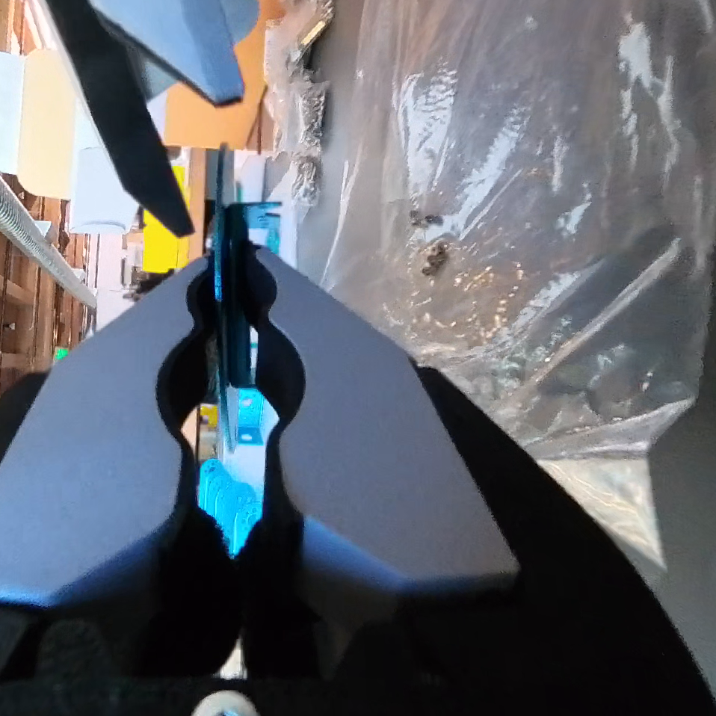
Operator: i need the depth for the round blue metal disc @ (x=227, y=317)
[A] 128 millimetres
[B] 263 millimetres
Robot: [A] 128 millimetres
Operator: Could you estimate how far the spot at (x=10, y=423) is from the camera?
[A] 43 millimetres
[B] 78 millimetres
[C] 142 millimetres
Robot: [B] 78 millimetres
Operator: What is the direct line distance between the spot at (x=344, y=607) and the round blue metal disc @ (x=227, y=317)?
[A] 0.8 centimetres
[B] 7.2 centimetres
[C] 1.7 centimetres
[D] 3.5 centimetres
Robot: [B] 7.2 centimetres
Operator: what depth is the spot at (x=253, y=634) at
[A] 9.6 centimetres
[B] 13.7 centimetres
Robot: [A] 9.6 centimetres
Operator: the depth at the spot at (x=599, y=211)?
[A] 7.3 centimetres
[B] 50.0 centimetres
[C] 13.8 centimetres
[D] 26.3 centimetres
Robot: [C] 13.8 centimetres
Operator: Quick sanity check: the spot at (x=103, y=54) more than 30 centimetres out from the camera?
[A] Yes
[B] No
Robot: [B] No
